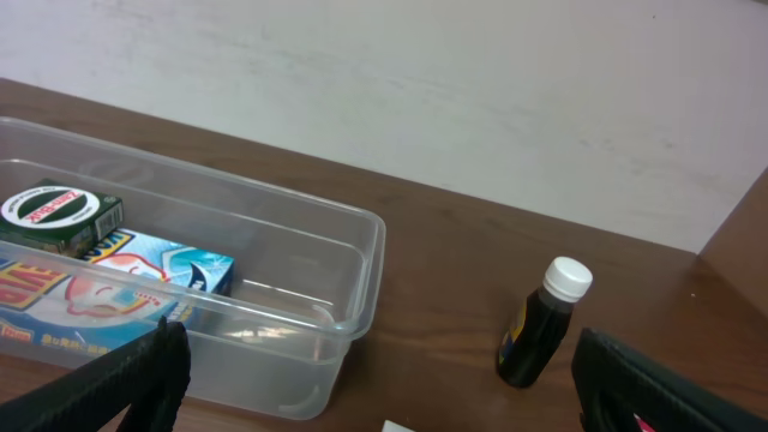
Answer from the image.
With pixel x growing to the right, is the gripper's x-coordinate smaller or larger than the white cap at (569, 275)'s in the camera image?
smaller
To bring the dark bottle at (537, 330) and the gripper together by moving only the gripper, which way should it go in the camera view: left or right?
right
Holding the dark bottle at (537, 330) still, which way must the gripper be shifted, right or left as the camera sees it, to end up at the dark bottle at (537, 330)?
right
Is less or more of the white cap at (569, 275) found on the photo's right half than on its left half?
more
